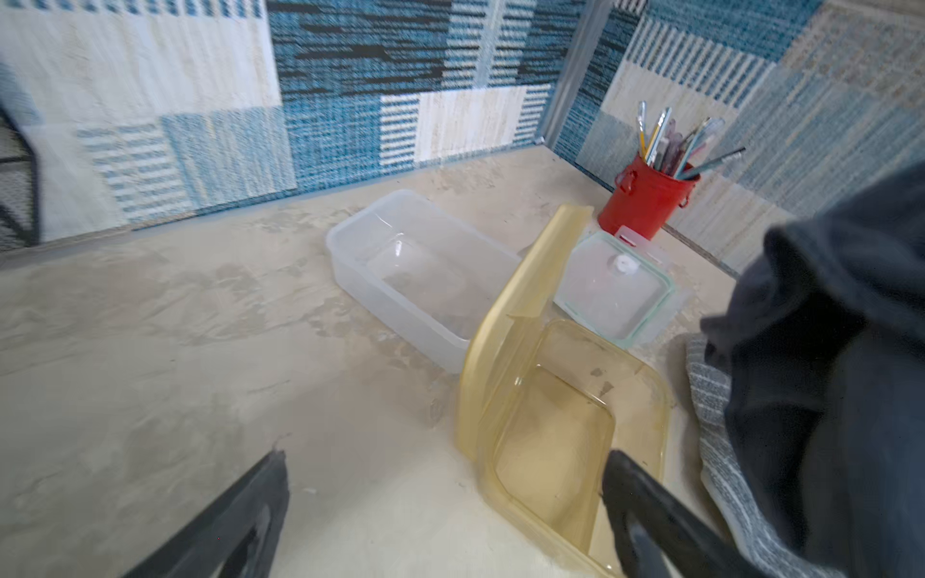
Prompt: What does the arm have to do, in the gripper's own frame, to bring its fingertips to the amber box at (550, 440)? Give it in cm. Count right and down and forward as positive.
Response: (9.5, 17.0, 14.1)

